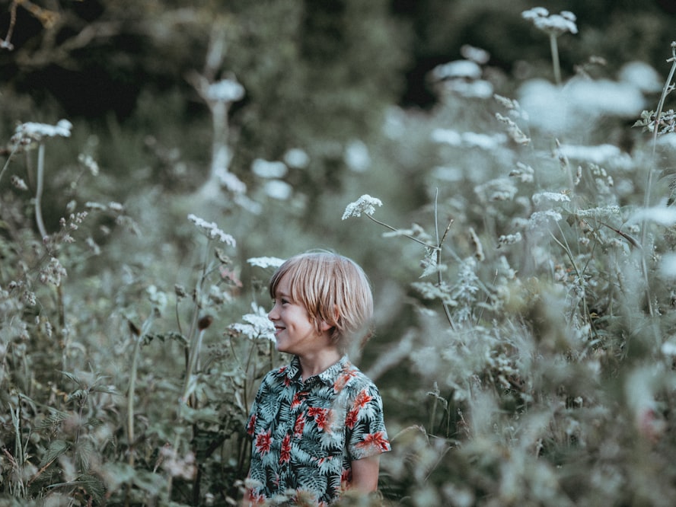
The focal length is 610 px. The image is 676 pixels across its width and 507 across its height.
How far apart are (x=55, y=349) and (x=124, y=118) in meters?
5.18

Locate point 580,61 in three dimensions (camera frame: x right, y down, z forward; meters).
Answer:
(2.88, -2.28, 7.27)

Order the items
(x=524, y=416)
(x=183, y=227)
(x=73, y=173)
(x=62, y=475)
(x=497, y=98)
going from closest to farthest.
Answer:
(x=524, y=416)
(x=62, y=475)
(x=497, y=98)
(x=73, y=173)
(x=183, y=227)

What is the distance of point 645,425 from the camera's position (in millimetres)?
1023

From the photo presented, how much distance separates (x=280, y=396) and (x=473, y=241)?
87 centimetres

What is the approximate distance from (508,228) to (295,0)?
4529 millimetres

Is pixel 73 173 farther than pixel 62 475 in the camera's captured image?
Yes

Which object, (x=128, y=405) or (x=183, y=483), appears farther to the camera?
(x=183, y=483)

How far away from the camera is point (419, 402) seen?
249 cm

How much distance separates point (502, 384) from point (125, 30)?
6.00m

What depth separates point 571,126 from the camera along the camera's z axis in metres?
3.23

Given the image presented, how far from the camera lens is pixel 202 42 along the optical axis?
6468mm

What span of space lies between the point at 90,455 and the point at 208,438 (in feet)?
1.28

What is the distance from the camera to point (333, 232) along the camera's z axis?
256 inches

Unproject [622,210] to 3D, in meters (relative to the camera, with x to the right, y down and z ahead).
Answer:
(0.90, -0.14, 1.94)

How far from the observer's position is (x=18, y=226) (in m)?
3.13

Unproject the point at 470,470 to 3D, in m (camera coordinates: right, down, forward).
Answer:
(0.24, 0.39, 1.12)

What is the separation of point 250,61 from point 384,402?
4522 millimetres

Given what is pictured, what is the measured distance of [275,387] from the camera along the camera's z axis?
6.33 ft

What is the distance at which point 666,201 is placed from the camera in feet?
5.93

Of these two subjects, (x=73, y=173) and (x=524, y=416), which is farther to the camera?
(x=73, y=173)

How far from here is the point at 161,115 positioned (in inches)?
255

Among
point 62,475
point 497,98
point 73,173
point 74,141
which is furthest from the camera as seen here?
point 74,141
